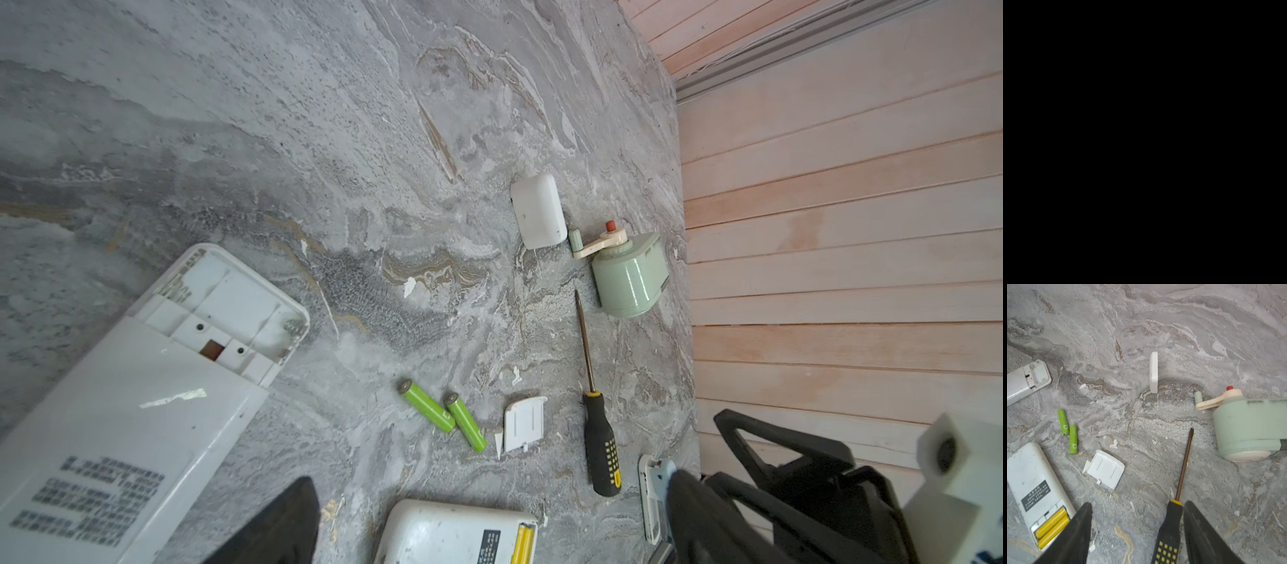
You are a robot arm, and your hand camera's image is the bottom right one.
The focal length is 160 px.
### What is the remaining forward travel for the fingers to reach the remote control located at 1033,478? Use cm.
9.9cm

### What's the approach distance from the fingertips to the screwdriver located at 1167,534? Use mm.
40mm

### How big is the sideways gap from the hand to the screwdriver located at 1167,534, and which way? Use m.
0.035m to the right

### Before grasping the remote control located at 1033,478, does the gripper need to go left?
yep

